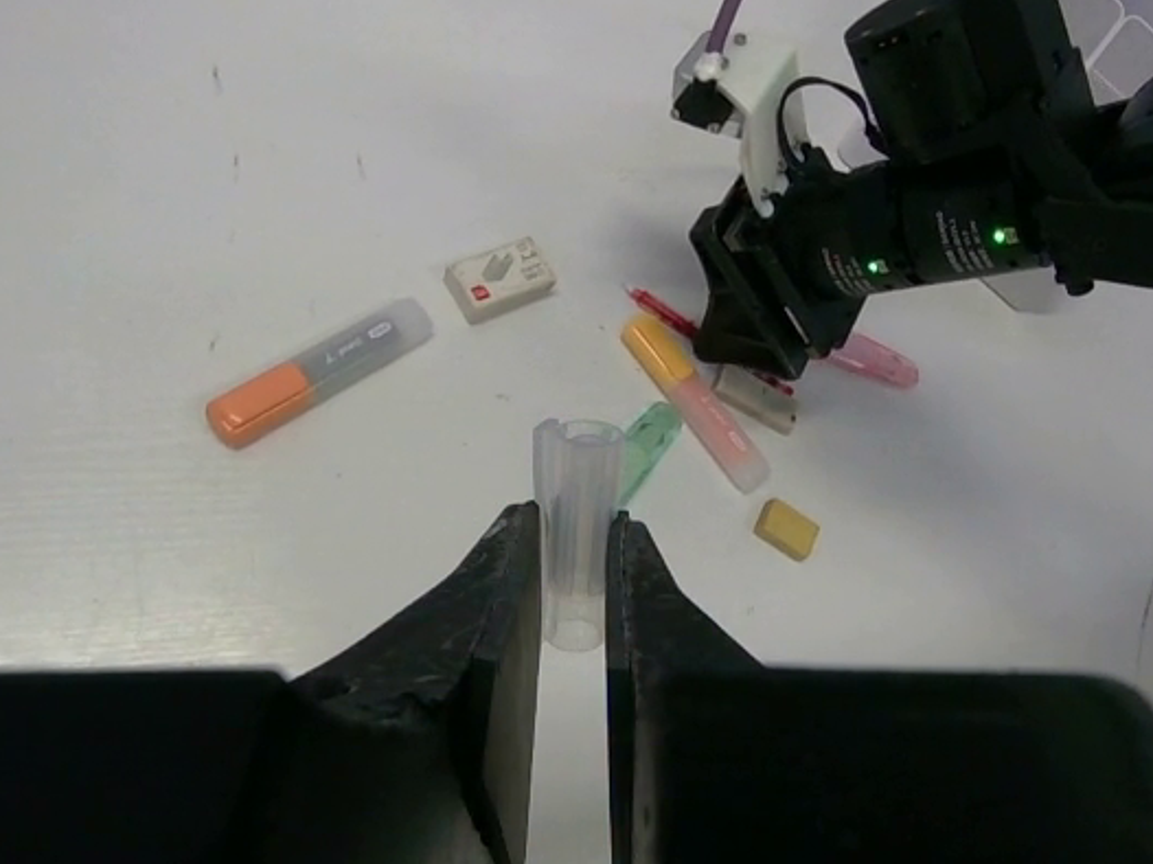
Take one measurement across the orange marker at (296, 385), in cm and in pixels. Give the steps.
True size ≈ 12.2 cm
Opposite edges: (212, 432), (427, 313)
Apparent size = √((427 - 212)² + (432 - 313)²) = 246 px
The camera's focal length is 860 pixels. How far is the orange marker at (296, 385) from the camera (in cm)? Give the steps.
Distance from the camera = focal length × true size / apparent size = 860 × 12.2 / 246 = 42.7 cm
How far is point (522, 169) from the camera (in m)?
0.515
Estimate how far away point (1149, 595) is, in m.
0.592
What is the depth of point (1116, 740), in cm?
3.2
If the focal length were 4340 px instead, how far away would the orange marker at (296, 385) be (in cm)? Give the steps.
Distance from the camera = focal length × true size / apparent size = 4340 × 12.2 / 246 = 215.2 cm
